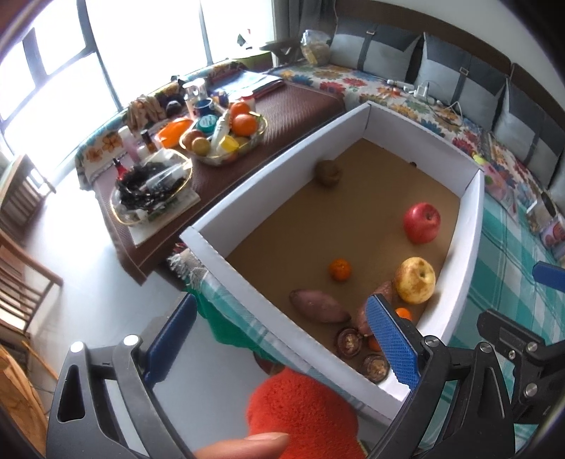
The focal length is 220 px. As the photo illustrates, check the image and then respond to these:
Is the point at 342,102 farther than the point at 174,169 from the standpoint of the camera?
Yes

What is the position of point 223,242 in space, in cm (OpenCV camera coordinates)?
(-8.0, 1.2, 30.1)

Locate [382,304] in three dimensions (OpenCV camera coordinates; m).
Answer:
(0.050, 0.034, 0.095)

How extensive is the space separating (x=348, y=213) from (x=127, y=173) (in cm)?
51.1

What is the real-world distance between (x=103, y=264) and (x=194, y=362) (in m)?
0.750

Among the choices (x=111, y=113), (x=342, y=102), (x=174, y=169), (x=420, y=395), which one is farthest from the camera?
(x=111, y=113)

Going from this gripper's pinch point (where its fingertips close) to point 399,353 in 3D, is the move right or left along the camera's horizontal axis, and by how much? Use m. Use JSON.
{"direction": "right", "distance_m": 0.049}

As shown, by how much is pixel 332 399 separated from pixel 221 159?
54.5 cm

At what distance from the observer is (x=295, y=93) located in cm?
81.4

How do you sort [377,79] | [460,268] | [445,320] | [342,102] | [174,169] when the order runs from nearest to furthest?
1. [445,320]
2. [460,268]
3. [174,169]
4. [342,102]
5. [377,79]

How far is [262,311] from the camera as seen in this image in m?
0.192

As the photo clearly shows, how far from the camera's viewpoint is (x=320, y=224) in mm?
354

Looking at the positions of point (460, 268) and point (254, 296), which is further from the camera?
point (460, 268)

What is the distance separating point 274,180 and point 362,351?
269mm

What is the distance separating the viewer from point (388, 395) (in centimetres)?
13.8

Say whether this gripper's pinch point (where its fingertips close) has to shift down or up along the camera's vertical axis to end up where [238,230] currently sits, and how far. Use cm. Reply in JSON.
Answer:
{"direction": "up", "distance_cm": 4.0}

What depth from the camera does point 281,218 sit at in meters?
0.362

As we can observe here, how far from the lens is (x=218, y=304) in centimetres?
31.0

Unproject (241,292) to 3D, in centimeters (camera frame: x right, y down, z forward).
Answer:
(-3.7, 5.6, 20.3)

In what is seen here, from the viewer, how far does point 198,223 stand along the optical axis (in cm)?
25.1

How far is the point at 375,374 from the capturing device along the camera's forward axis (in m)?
0.211

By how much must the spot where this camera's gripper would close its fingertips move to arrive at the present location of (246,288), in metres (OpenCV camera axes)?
(-0.033, 0.018, 0.074)

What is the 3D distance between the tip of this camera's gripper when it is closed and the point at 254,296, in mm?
77

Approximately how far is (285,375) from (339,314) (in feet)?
0.357

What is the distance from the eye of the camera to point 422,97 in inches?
32.51

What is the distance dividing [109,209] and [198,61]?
2.886 meters
